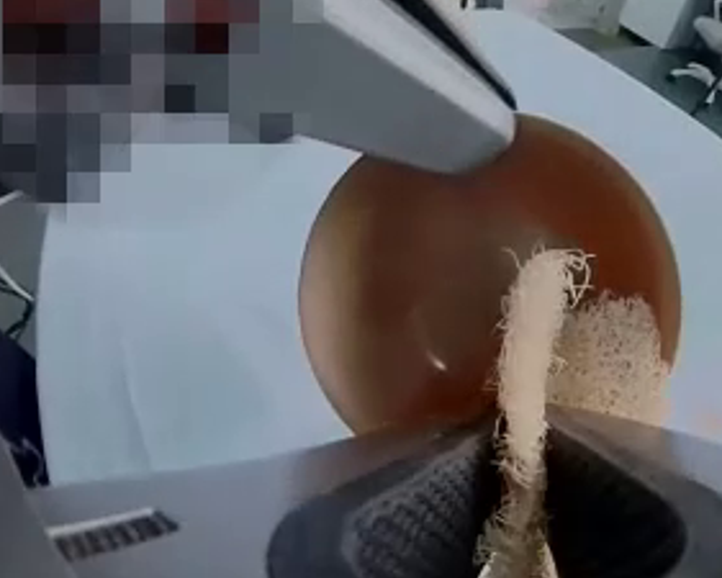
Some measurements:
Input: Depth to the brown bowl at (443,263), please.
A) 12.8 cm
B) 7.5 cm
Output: A
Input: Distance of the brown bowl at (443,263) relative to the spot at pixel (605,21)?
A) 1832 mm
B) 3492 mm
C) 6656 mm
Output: B
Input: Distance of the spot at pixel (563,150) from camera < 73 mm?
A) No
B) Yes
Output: A
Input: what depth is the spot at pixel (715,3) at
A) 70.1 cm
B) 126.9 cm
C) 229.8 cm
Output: B
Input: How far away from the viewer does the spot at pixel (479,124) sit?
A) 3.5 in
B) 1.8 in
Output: A
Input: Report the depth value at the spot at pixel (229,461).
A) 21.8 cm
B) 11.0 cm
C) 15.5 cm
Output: A
